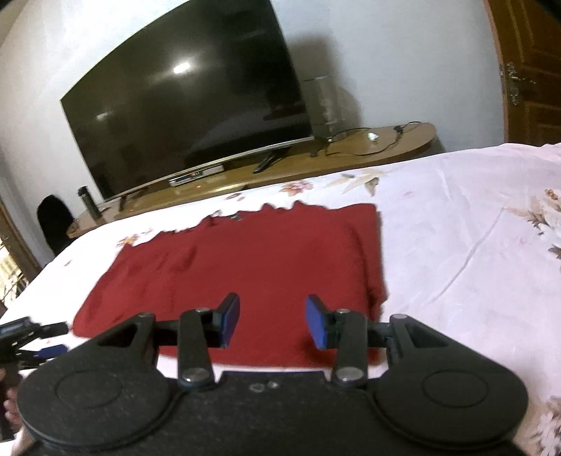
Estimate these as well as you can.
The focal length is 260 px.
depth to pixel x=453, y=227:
28 cm.
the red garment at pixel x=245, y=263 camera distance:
34 cm.
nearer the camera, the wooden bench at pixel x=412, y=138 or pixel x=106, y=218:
The wooden bench at pixel x=412, y=138.
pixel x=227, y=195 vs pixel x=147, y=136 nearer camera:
Pixel x=227, y=195.
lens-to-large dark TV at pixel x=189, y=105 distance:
88 cm.
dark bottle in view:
Yes.
